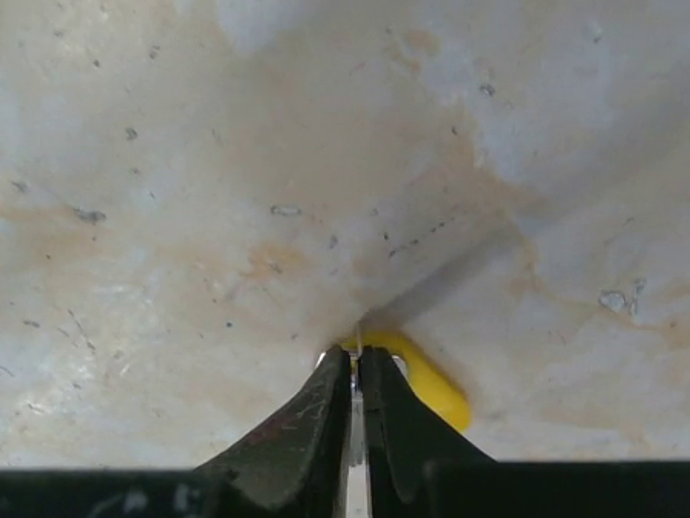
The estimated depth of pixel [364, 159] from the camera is 12.7 cm.
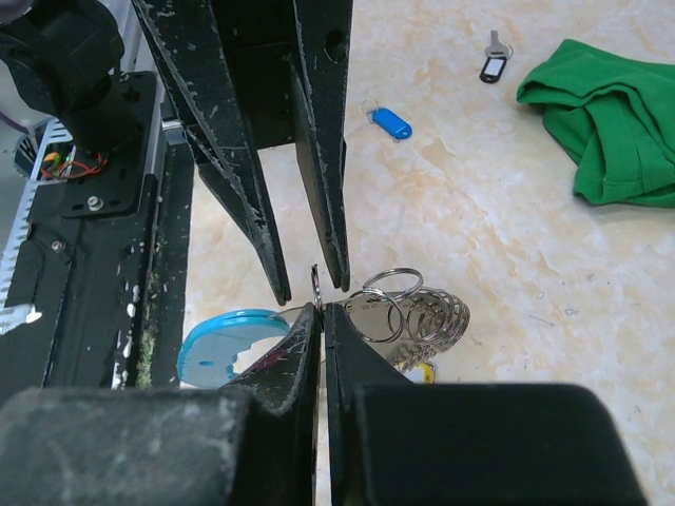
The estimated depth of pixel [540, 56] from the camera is 47.0 cm.
